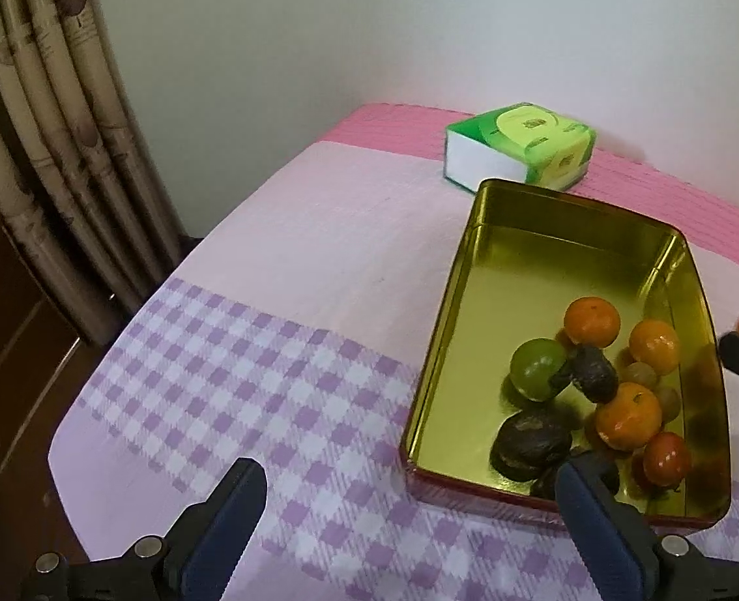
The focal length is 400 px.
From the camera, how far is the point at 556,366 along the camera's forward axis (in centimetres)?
20.4

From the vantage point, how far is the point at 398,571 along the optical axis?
169mm

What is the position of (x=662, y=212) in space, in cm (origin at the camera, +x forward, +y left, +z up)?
(34.7, -31.3, 10.8)

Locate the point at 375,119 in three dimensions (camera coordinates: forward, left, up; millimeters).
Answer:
(508, -3, 246)

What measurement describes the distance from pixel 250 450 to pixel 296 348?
2.96 inches

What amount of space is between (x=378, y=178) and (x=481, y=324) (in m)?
0.208

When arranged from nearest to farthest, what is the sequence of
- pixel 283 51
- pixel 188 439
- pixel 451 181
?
pixel 188 439, pixel 451 181, pixel 283 51

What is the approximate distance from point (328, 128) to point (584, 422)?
0.593 metres

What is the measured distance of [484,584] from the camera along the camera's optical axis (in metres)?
0.159

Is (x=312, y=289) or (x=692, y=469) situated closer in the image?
(x=692, y=469)

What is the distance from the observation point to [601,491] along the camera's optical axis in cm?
7.8

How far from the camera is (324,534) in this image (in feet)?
0.605

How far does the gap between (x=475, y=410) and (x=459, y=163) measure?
9.46 inches

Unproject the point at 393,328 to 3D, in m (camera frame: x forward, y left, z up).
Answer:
(0.270, -0.016, -0.019)

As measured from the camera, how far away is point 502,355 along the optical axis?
24.7 cm

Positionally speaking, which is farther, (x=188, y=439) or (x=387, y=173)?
(x=387, y=173)

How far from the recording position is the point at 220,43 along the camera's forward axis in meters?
0.582

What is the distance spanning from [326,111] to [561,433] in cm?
60.0

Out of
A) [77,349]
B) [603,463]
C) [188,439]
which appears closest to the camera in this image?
[603,463]

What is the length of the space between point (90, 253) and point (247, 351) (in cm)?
84.4

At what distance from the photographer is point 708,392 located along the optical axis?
0.572 feet

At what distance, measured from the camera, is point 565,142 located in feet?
1.062

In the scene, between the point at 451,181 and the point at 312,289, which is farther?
the point at 451,181
